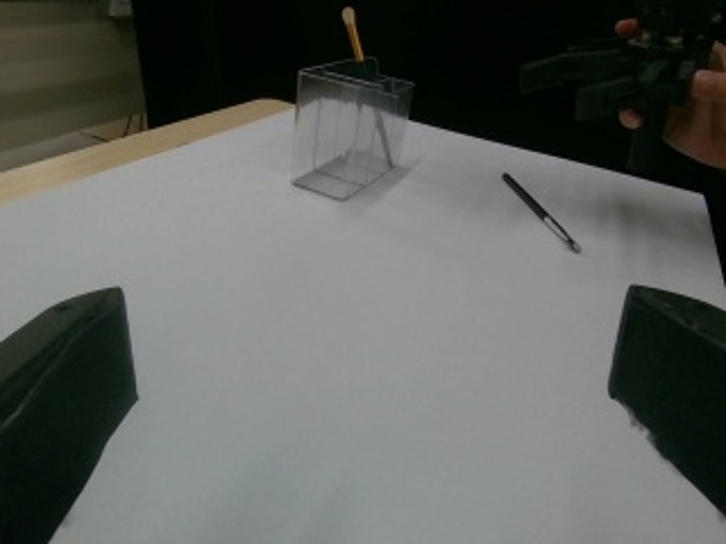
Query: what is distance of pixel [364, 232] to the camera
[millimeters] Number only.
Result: 400
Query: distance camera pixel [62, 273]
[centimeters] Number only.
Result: 29.5
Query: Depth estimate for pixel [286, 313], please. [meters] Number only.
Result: 0.298
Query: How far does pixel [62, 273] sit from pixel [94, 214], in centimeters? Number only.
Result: 8.3
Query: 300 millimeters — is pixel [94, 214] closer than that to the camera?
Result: nope
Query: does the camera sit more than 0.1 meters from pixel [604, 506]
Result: yep
